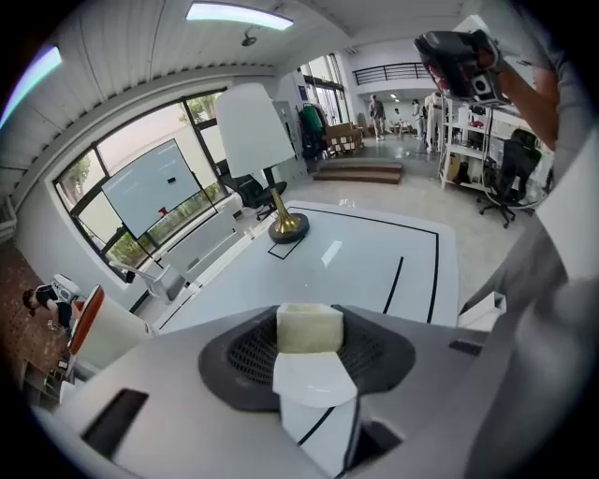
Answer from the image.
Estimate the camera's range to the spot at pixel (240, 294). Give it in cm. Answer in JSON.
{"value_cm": 32.0}
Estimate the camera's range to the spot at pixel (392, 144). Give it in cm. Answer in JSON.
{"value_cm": 345.4}
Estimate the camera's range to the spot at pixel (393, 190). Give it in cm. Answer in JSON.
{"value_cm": 205.6}
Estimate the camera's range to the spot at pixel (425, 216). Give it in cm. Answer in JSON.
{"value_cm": 150.0}
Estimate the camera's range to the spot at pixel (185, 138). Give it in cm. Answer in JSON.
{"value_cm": 178.5}
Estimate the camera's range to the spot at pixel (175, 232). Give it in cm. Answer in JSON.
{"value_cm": 214.1}
